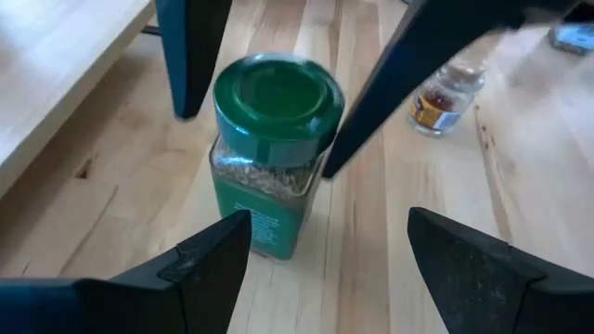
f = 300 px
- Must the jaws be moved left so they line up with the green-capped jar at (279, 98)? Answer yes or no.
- Yes.
